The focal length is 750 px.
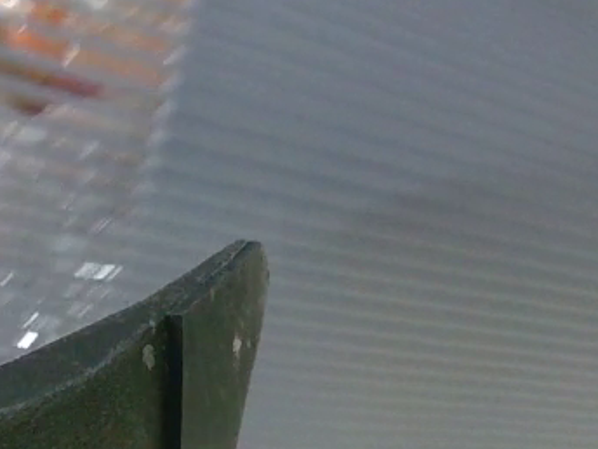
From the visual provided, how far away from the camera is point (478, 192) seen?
16.2 cm

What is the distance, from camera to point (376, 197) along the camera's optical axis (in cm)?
15.7

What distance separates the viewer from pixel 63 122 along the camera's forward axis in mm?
150

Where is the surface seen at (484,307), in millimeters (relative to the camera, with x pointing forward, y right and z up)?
(169, 42, -19)

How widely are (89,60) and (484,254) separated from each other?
0.296ft

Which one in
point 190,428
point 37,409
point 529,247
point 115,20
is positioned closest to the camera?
point 37,409

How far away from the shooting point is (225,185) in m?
0.15

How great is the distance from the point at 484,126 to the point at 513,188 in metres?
0.02

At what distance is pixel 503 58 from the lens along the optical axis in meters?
0.16

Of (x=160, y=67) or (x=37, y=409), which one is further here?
(x=160, y=67)

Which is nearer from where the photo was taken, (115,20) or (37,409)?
(37,409)

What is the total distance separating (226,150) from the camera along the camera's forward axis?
0.15 metres

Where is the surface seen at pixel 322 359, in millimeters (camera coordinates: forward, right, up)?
(168, 6, -29)

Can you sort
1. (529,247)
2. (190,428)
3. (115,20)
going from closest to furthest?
(190,428) → (115,20) → (529,247)

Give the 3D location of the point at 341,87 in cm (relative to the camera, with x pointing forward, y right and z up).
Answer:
(15.1, 0.9, 2.7)

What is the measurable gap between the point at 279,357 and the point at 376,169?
0.149 ft

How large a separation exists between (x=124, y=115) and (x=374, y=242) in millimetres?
55

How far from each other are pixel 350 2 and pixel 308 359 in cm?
7.6

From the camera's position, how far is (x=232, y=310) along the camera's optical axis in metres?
0.13

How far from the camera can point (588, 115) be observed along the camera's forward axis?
0.17m

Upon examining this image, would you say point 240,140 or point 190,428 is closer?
point 190,428

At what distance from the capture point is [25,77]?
5.87 inches

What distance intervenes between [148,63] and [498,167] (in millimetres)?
75
